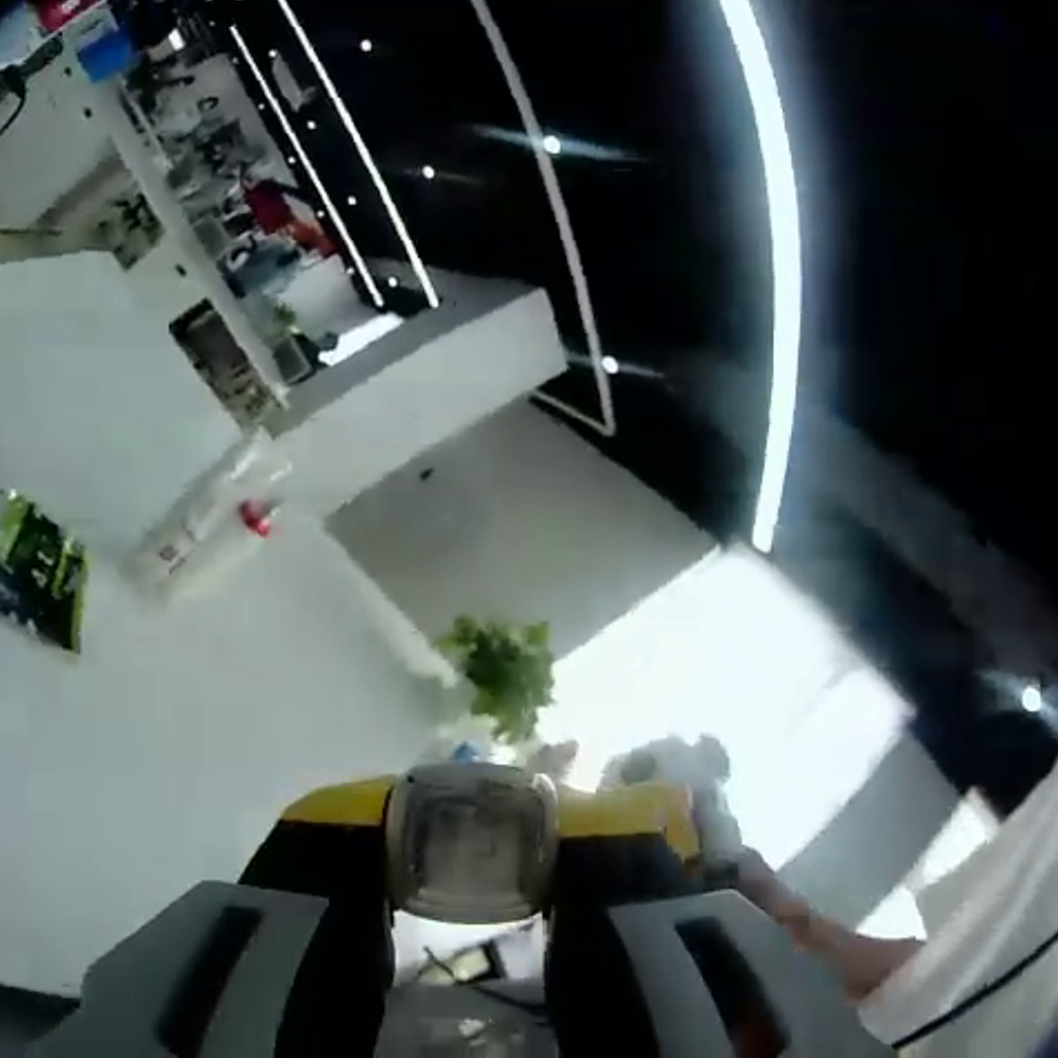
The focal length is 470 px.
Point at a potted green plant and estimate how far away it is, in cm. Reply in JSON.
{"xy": [505, 659], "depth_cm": 124.8}
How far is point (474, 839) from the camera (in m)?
0.083
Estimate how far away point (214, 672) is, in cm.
41.5
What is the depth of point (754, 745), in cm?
206.0
